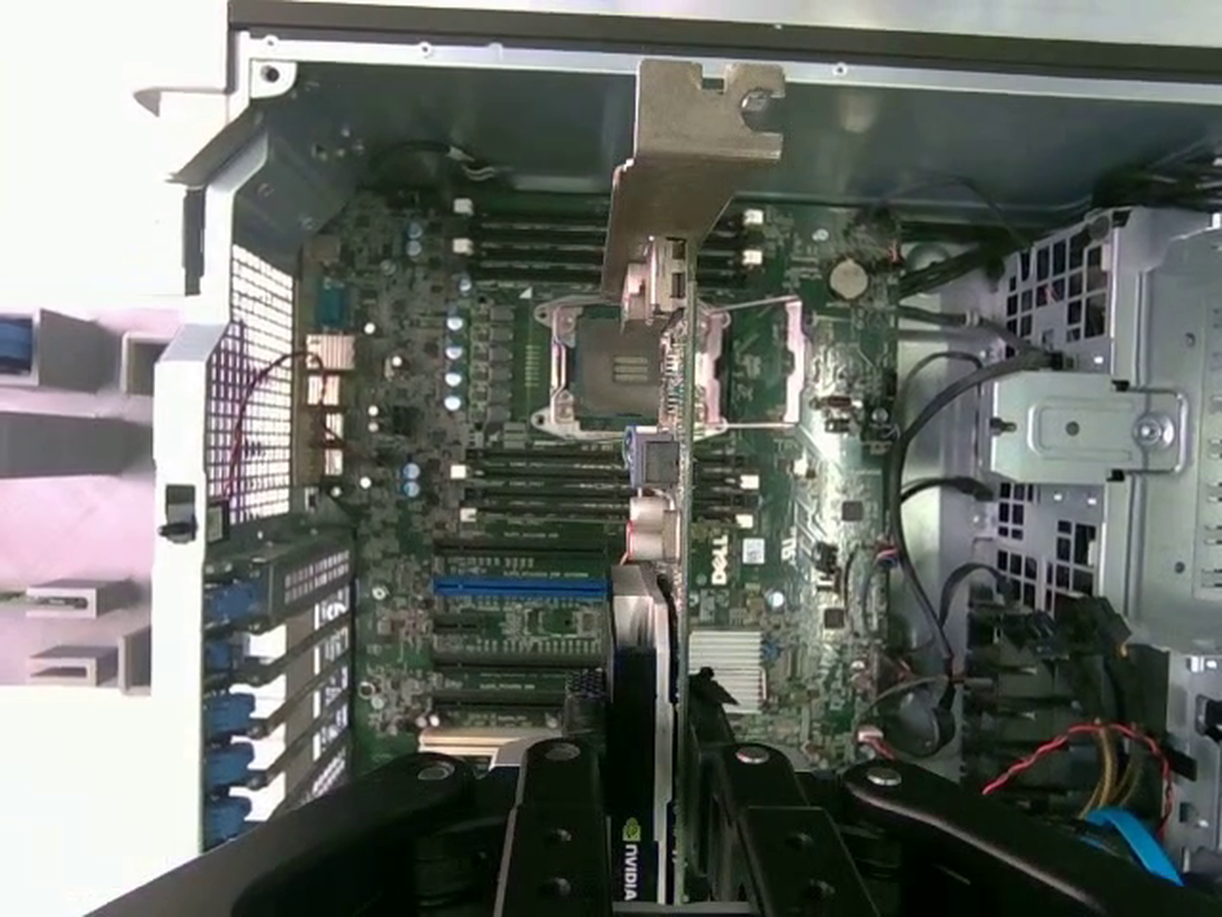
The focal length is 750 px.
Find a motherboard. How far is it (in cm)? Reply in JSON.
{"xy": [493, 440], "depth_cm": 39.5}
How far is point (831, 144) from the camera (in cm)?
31.4
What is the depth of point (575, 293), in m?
0.394
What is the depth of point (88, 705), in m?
0.408
